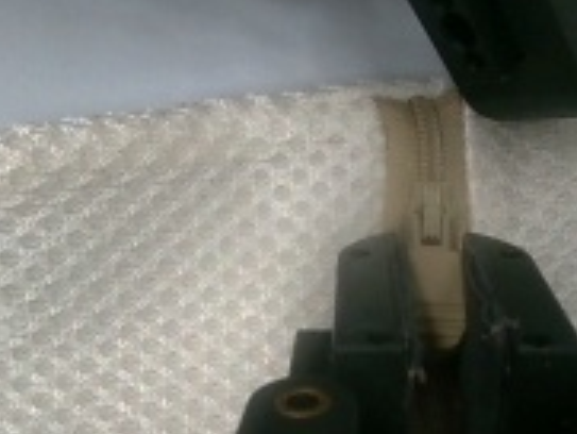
depth order point (540, 349) vs point (20, 311) - farther = point (20, 311)
depth order point (441, 266) vs point (55, 355) - farther = point (55, 355)
depth order point (482, 151) vs point (231, 59) - farther = point (231, 59)
